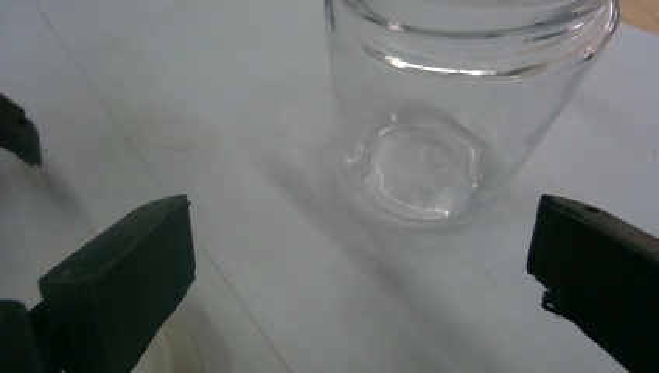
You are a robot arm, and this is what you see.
Q: Is the distance from the camera to the surface at <384, 112> smaller than the distance from the camera to the surface at <223, 264>?
A: Nope.
Q: what is distance of the surface at <400, 294> to the camera
(Unit: millimetres) Just the number.
A: 144
Q: depth from camera for the surface at <359, 274>
(Unit: millimetres) Just the number.
A: 150
Q: depth from camera for the surface at <190, 98>
(Unit: millimetres) Just the number.
A: 223
Q: Depth reading at the surface at <204, 215>, in millimetres? Just the number.
A: 173
Q: Could you estimate how far the surface at <613, 66> is from the camera, in millimetres? Just the number.
A: 212
